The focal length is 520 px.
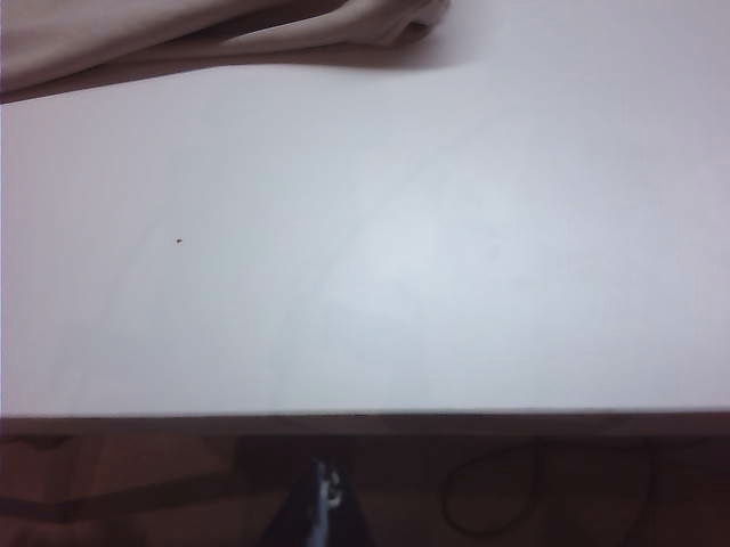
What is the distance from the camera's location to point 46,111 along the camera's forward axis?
0.283m

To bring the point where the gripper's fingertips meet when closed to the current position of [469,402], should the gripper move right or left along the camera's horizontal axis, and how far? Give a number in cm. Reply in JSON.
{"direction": "right", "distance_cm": 3.7}

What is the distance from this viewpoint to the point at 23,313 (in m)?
0.211

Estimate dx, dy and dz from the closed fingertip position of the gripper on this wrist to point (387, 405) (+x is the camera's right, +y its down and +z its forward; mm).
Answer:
(14, 3, 59)

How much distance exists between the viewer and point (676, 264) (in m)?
0.155

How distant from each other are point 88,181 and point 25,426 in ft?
0.368

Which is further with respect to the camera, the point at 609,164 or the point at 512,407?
the point at 609,164

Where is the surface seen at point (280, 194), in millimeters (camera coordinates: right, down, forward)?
(-37, -31, 209)

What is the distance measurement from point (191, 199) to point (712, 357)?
194mm

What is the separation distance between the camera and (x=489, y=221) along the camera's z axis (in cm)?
17.9

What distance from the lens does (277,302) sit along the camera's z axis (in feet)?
0.601

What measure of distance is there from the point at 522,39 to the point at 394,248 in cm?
11.3

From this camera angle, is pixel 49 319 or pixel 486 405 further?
pixel 49 319

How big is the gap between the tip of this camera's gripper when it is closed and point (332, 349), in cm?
7.4

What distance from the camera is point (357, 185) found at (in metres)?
0.201

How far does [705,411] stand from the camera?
0.135 m

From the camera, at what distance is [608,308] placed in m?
0.154

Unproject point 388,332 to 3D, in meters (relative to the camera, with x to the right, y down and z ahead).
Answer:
(0.005, 0.019, 0.167)

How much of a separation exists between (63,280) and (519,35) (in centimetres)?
21.7

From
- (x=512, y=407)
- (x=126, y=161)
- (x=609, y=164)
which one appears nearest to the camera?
(x=512, y=407)

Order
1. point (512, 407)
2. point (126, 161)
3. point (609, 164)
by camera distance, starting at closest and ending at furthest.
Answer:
point (512, 407), point (609, 164), point (126, 161)

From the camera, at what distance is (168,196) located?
22.5 cm

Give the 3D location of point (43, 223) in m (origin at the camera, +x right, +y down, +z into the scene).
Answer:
(-0.148, -0.022, 0.236)

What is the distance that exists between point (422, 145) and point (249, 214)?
0.074m

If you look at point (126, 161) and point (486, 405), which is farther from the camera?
point (126, 161)

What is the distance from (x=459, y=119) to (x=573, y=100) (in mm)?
43
